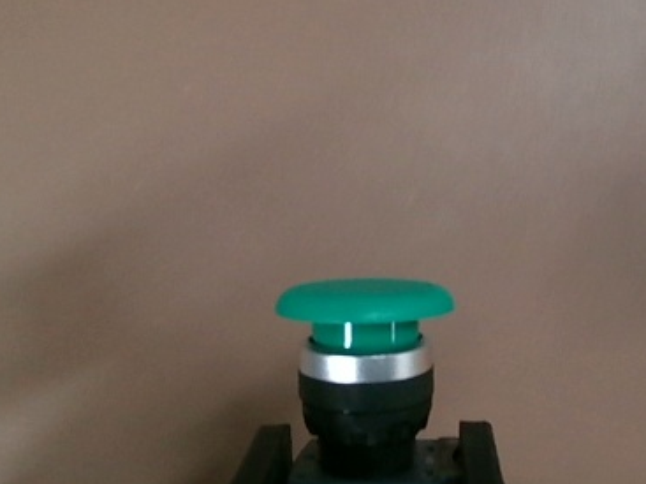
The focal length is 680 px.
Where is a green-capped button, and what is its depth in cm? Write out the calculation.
Pixel: (356, 314)
Edges: (282, 315), (440, 315)
Size in pixels = 440 - 282 = 158 px
Real size: about 3.3 cm
Depth = focal length * real size / size in pixels = 680 * 3.3 / 158 = 14.2 cm
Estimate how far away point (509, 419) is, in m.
0.350
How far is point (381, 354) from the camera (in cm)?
13.6
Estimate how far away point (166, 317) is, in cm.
34.9
